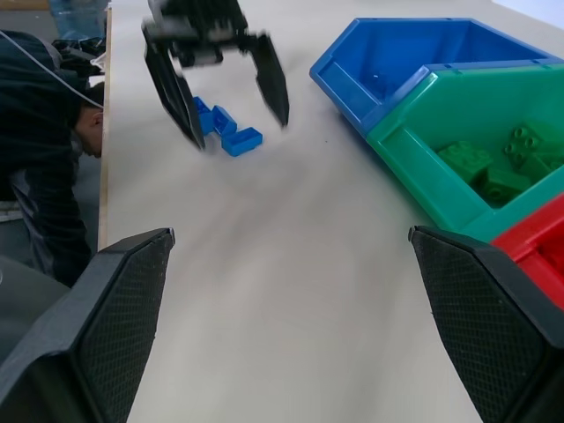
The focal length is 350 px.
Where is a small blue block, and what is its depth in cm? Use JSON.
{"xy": [240, 143], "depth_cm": 28.1}
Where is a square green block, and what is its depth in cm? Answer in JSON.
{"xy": [467, 160], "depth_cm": 26.7}
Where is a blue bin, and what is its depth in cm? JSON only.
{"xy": [381, 57], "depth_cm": 34.9}
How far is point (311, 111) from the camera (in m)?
0.344
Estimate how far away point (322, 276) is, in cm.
20.8
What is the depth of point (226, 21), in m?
0.236
